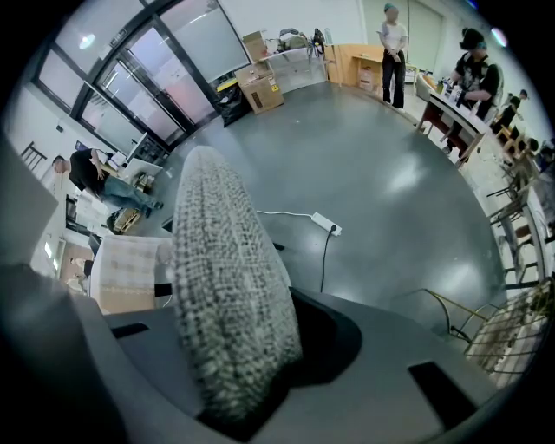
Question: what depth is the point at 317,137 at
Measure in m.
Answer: About 1.101 m.

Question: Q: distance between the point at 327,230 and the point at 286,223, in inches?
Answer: Around 10.8 in.

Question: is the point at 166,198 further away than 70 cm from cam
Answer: yes

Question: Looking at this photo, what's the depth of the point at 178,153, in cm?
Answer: The depth is 221.5 cm.

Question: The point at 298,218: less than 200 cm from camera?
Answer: yes

